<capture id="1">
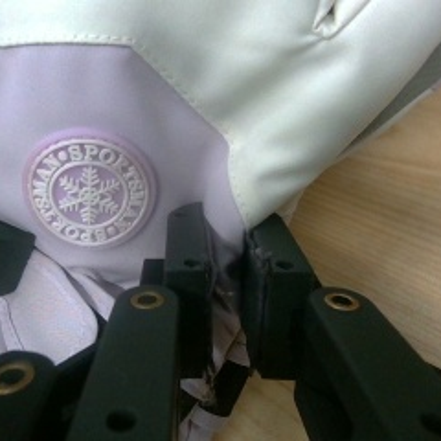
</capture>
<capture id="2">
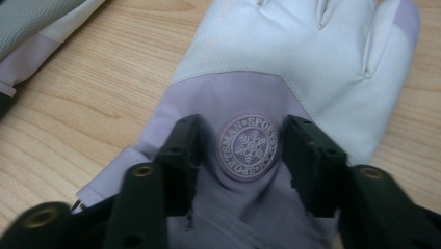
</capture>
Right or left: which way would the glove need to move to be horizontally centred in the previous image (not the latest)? right
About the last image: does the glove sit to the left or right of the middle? right
